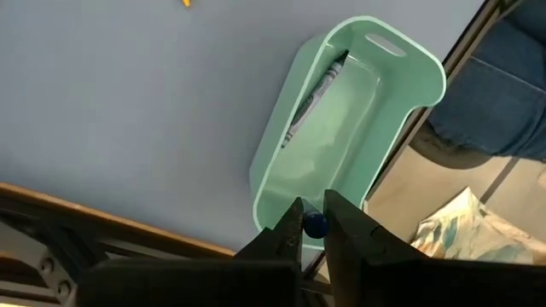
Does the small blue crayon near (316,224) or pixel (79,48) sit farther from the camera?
Pixel (79,48) lies farther out.

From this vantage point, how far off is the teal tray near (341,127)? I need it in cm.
That's 24.7 cm.

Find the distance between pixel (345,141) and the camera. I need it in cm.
I'd say 25.2 cm.

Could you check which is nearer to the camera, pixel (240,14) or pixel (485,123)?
The closer one is pixel (240,14).

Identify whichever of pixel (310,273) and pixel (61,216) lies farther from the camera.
pixel (310,273)

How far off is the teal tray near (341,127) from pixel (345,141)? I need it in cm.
Around 1.5 cm, point to point.

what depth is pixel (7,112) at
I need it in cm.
I'd estimate 17.2 cm.

